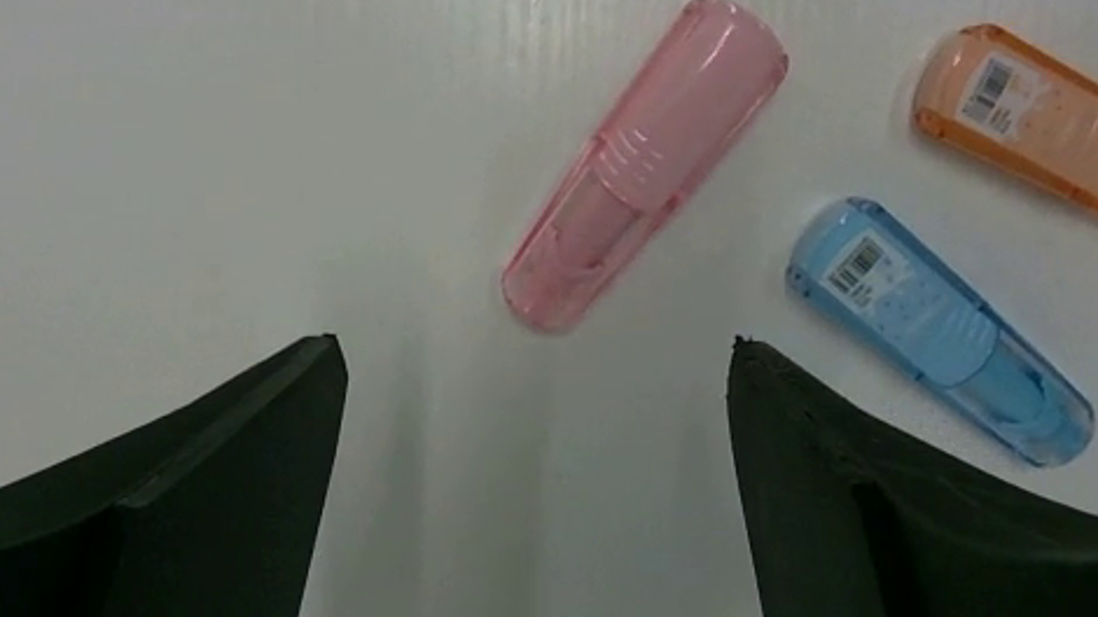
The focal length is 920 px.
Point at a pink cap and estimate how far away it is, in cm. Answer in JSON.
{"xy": [718, 61], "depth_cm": 19.9}
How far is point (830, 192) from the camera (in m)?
0.216
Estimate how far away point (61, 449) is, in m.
0.230
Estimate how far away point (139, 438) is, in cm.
10.1
